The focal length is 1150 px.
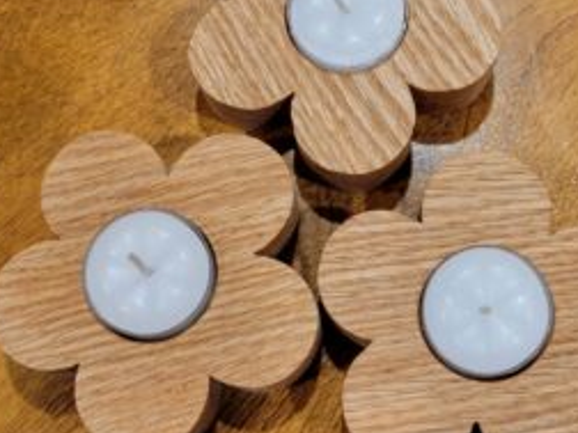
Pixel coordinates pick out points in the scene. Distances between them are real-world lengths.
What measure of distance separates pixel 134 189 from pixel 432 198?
12cm

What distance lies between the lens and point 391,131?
0.46m

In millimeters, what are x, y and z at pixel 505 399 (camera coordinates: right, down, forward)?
(82, 69, 432)

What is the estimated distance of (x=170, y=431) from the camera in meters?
0.44

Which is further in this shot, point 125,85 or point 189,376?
point 125,85

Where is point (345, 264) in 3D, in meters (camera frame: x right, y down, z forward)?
(0.02, 0.02, 0.45)

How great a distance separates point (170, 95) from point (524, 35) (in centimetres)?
16

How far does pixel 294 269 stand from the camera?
1.59ft

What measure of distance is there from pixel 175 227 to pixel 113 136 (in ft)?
0.16

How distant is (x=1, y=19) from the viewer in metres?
0.54

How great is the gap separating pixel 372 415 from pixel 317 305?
0.05 metres

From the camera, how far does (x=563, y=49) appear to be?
1.69ft

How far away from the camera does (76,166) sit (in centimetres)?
47

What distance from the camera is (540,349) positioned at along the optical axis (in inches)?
17.1

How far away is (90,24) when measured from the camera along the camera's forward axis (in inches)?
21.0

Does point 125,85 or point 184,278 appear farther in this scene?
point 125,85

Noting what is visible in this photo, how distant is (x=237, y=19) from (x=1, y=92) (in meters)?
0.12

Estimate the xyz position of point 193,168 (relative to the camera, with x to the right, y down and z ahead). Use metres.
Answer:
(-0.04, -0.02, 0.46)

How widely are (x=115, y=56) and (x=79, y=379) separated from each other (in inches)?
6.2

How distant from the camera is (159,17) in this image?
533mm
